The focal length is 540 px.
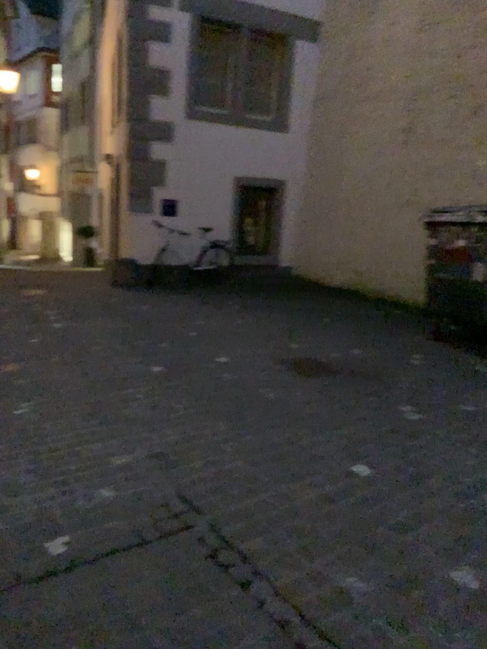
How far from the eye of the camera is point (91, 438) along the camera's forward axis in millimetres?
3088

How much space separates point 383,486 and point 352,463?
9.8 inches

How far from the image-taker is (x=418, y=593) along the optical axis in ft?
6.36

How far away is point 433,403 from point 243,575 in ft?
6.96

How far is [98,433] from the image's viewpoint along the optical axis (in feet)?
10.4

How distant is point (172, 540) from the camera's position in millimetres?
2213

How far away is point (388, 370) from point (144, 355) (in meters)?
2.07

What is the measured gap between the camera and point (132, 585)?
75.7 inches

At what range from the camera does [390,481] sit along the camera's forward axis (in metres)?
2.68

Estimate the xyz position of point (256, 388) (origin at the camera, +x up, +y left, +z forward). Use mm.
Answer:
(-517, -100, 3980)

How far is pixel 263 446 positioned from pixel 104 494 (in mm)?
940

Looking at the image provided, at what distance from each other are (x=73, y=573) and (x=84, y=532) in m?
0.25

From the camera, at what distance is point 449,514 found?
7.91ft

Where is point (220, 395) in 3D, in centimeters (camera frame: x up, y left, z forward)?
(-55, 15, 383)

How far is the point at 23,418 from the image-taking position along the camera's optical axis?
330cm

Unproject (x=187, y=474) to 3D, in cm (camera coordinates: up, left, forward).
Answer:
(-79, 28, 275)

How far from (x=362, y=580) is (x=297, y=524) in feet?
1.32

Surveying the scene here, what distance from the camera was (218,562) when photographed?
209cm
